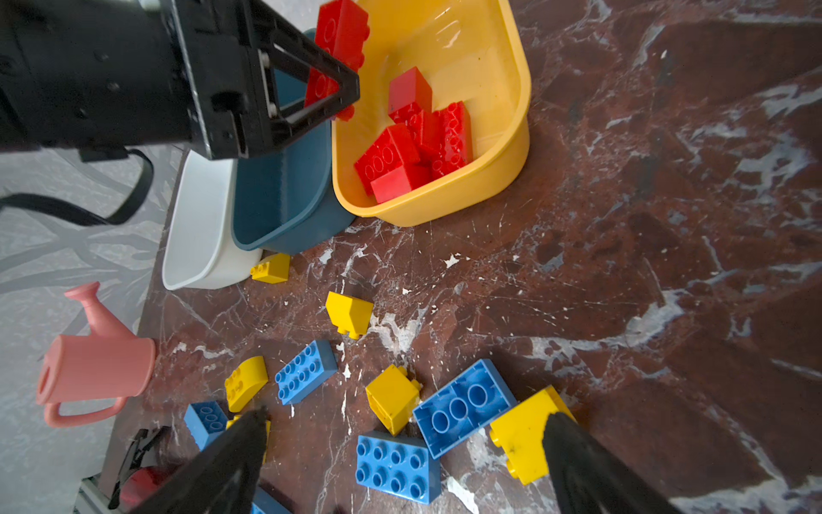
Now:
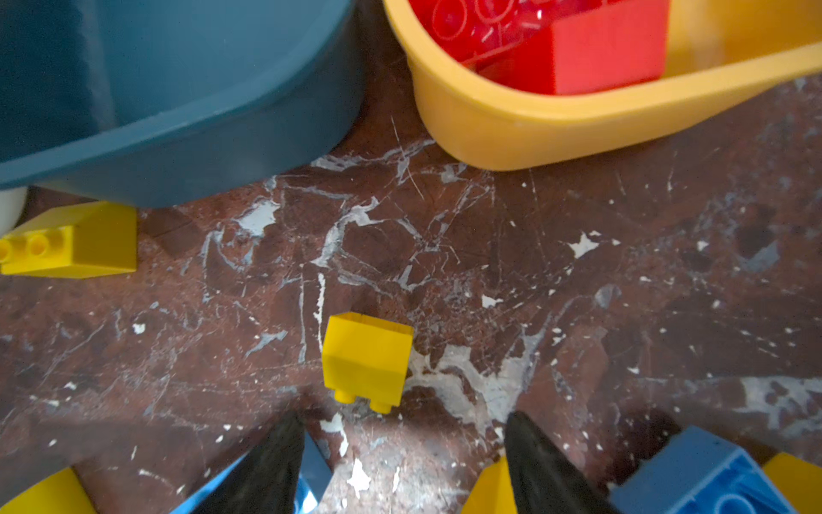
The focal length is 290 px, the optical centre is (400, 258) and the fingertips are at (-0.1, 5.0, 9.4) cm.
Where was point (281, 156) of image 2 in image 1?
[332, 228]
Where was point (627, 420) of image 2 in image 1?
[463, 356]
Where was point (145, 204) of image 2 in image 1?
[292, 253]
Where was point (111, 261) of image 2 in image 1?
[279, 275]
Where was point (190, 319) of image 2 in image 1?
[300, 299]
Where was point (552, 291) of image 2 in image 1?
[434, 285]
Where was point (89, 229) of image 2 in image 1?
[274, 263]
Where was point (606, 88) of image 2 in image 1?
[394, 197]
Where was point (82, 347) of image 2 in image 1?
[270, 310]
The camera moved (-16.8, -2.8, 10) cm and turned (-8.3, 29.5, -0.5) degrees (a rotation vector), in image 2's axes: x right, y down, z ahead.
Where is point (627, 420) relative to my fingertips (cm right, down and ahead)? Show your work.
Same point in image 1: (463, 356)
Lens distortion: small
Without the rotation = (463, 356) rotated by (8.3, -29.5, 0.5) degrees = (310, 312)
Disparity in x = 310 - 627 = -317 px
Pixels from centre = 310 - 400 = -90 px
Depth = (focal length * move right - pixels from centre * move ahead) / disparity = (290 * (-16.8) - (-90) * 10) / (-317) = (-4872 - (-900)) / (-317) = -3972 / (-317) = 12.5 cm
Right of the camera ~ 9.9 cm
Down from the camera ~ 6.5 cm
From the fingertips = (right, down, depth) - fingertips = (9.9, 6.5, 12.5) - (-0.1, 5.0, 9.4) = (10.0, 1.5, 3.1) cm
Would closing now pinch that exact spot? no
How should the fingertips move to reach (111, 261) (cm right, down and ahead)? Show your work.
Same point in image 1: (279, 275)
Lens distortion: small
Without the rotation = (279, 275) rotated by (8.3, -29.5, 0.5) degrees = (26, 227)
Disparity in x = 26 - 111 = -85 px
Pixels from centre = 26 - 400 = -374 px
Depth = (focal length * move right - pixels from centre * move ahead) / disparity = (290 * (-16.8) - (-374) * 10) / (-85) = (-4872 - (-3740)) / (-85) = -1132 / (-85) = 13.3 cm
Right of the camera = (x - centre x) * depth / focal length = (111 - 400) * 13.3 / 290 = -13.3 cm
Down from the camera = (y - centre y) * depth / focal length = (261 - 258) * 13.3 / 290 = 0.1 cm
From the fingertips = (right, down, depth) - fingertips = (-13.3, 0.1, 13.3) - (-0.1, 5.0, 9.4) = (-13.2, -4.9, 3.9) cm
Would closing now pinch that exact spot? no
